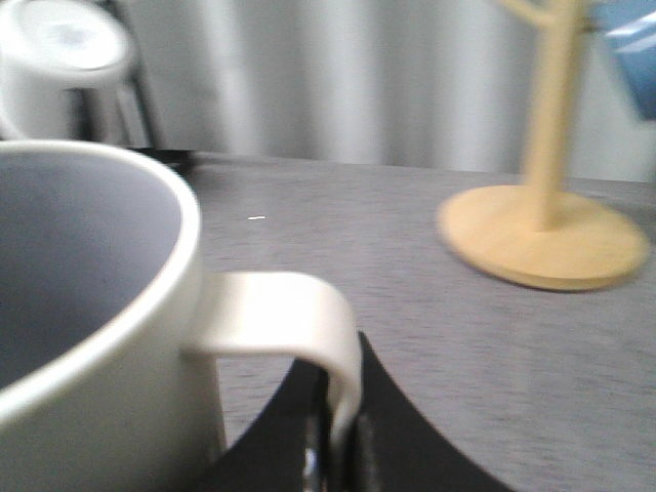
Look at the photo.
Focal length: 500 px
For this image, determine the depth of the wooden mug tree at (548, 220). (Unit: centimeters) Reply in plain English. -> The camera is 34.3 cm from the wooden mug tree at (548, 220).
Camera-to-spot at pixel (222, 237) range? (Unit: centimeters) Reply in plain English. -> The spot at pixel (222, 237) sits about 38.6 cm away.
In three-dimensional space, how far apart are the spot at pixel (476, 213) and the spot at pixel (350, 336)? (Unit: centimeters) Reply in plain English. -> Somewhere around 31.3 cm.
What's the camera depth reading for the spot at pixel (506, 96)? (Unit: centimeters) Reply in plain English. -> Close to 46.3 cm.
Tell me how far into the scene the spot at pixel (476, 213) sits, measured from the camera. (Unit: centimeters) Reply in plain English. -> Close to 37.3 cm.
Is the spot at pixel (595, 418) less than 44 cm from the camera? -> yes
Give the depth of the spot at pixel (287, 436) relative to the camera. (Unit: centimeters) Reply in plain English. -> Looks like 7.4 cm.
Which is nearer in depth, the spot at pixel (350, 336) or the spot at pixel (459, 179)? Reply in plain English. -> the spot at pixel (350, 336)
